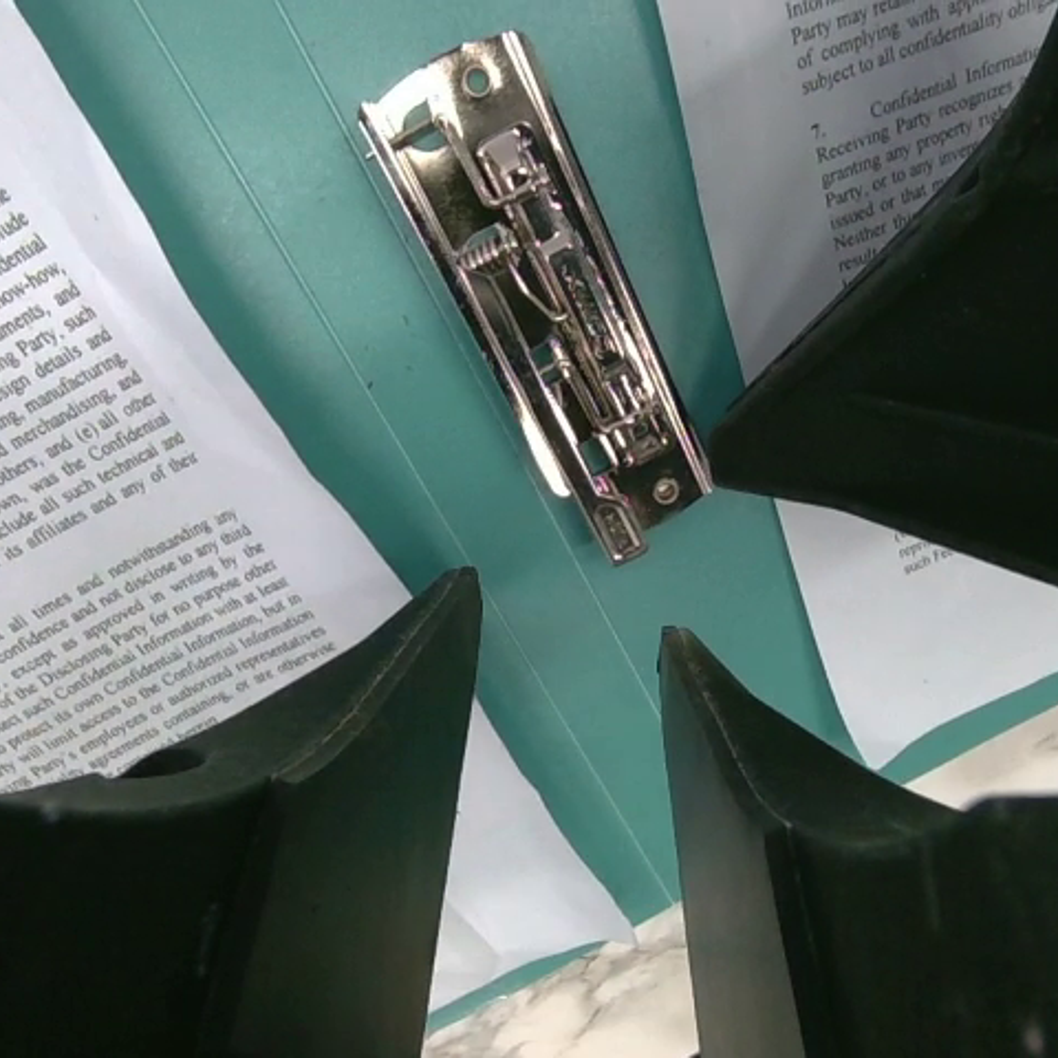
- How long is the metal clip at (468, 142) in reality? I need it in centimeters. No need to be exact.
- around 10 cm
- How broad is the metal clip at (468, 142)? I need it in centimeters. No need to be exact.
- around 3 cm
- What's the camera depth reading for the metal clip at (468, 142)? I need it in centimeters. No need to be exact.
- around 16 cm
